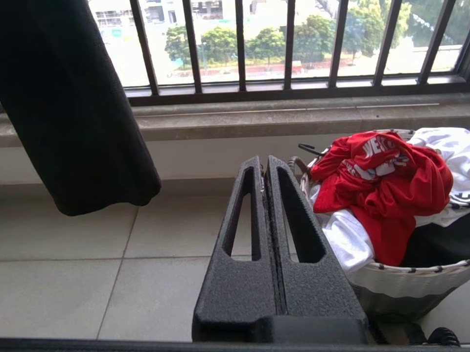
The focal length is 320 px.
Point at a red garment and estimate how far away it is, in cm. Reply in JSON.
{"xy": [387, 179], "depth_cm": 50.5}
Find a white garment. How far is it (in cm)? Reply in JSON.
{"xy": [453, 141], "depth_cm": 62.6}
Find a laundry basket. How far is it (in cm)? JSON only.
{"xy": [405, 291], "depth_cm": 52.1}
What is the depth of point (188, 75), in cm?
91.5
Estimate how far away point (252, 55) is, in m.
0.87
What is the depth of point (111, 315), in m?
0.79
